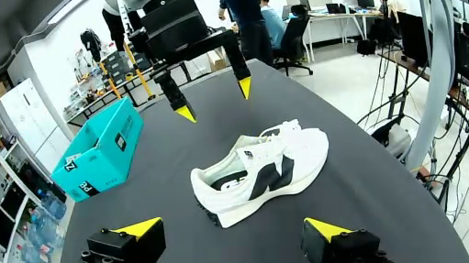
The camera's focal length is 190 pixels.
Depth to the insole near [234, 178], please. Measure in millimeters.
roughly 372 millimeters
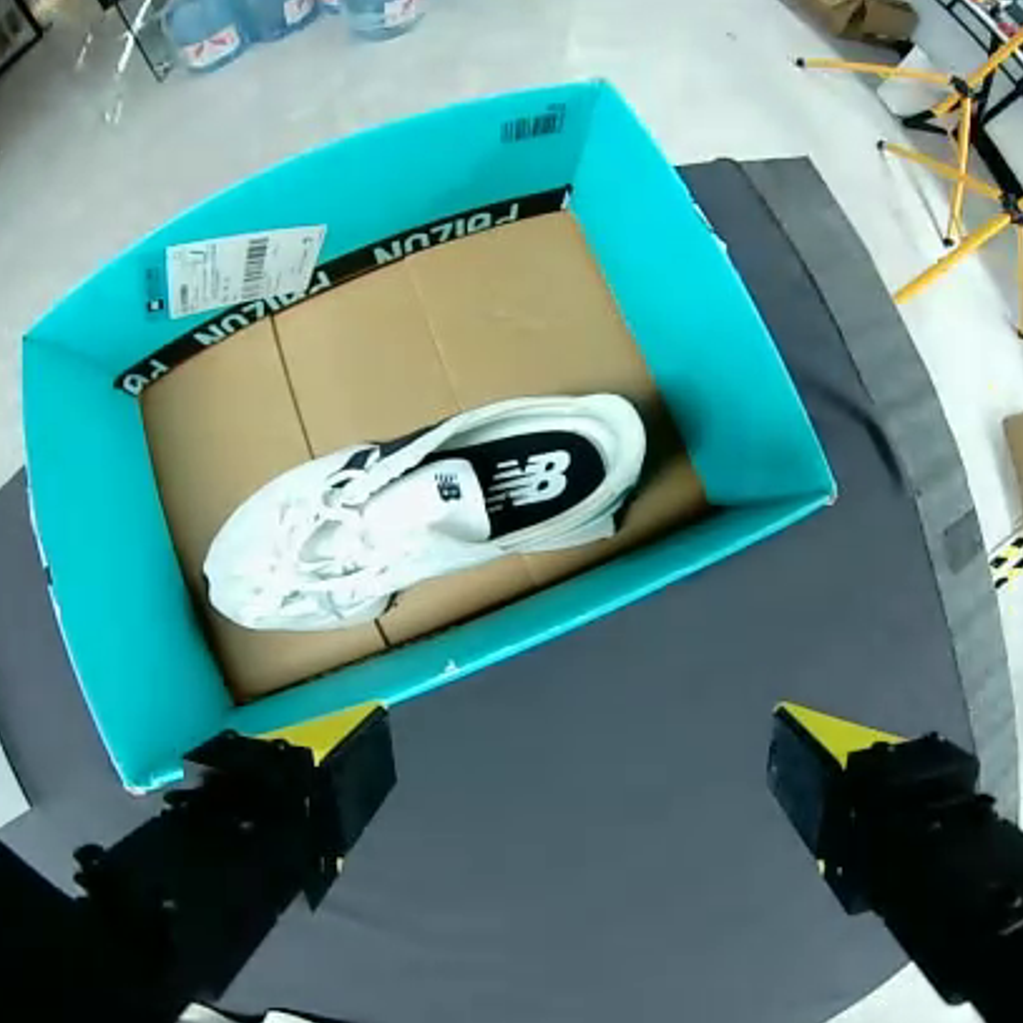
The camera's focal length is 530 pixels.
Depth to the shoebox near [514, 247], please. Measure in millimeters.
roughly 372 millimeters
